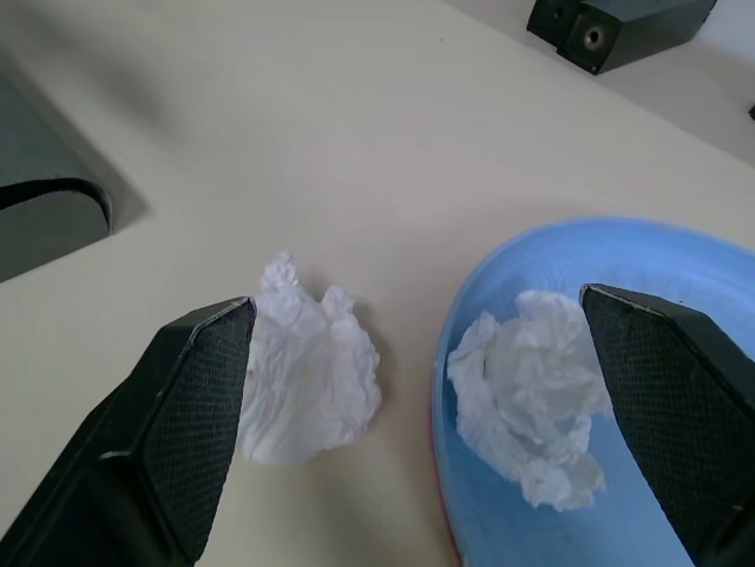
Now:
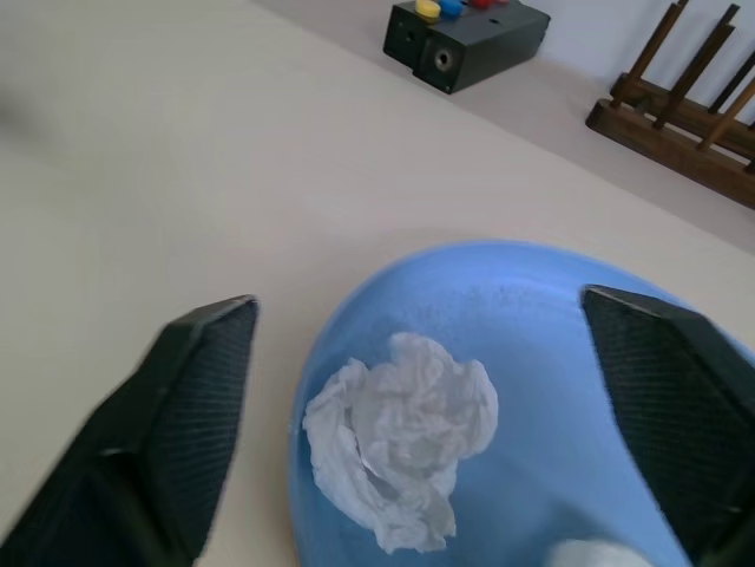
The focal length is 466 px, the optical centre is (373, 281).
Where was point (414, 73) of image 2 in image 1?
[558, 52]
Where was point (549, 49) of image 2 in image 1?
[709, 33]
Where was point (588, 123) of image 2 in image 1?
[751, 114]
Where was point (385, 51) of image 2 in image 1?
[528, 28]
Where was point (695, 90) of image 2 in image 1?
out of view
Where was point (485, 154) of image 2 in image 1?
[628, 138]
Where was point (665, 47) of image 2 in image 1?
out of view
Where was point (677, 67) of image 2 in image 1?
out of view
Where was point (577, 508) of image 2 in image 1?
hidden
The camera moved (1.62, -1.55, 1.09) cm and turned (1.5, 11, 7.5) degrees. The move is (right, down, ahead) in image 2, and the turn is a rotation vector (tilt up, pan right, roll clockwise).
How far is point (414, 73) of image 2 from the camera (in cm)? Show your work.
Match in image 1: (558, 52)
Lens distortion: small
Corrected for the turn = (558, 52) rotated by (-1.5, -11, -7.5) degrees = (431, 62)
Disparity in x = 431 - 414 = 17 px
Pixels from centre = 431 - 373 = 58 px
Depth = (focal length × move right - pixels from centre × move ahead) / disparity = (466 × 1.62 - 58 × 1.09) / 17 = (754.92 - 63.22) / 17 = 691.7 / 17 = 40.7 cm
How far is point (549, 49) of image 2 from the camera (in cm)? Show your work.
Match in image 1: (709, 33)
Lens distortion: small
Corrected for the turn = (709, 33) rotated by (-1.5, -11, -7.5) degrees = (556, 41)
Disparity in y = 41 - 49 = -8 px, too small to triangulate
Depth by eye ≈ 49.4 cm
